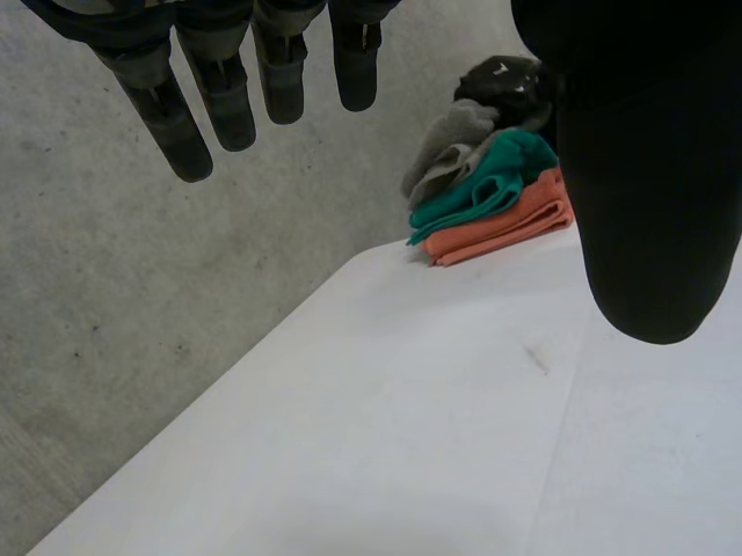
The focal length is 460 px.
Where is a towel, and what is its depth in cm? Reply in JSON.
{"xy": [467, 122], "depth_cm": 60.3}
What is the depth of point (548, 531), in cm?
24.7
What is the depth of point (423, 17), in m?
1.41
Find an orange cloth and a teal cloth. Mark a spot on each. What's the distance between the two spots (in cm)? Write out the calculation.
Orange cloth: at (542, 211), depth ≈ 58.6 cm
Teal cloth: at (518, 155), depth ≈ 57.9 cm
Difference across the image ≈ 7.7 cm
Depth difference = 58.6 − 57.9 = 0.7 cm
Total distance = √(difference across the image² + depth difference²) = √(7.7² + 0.7²) = 7.7 cm
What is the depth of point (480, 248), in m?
0.63
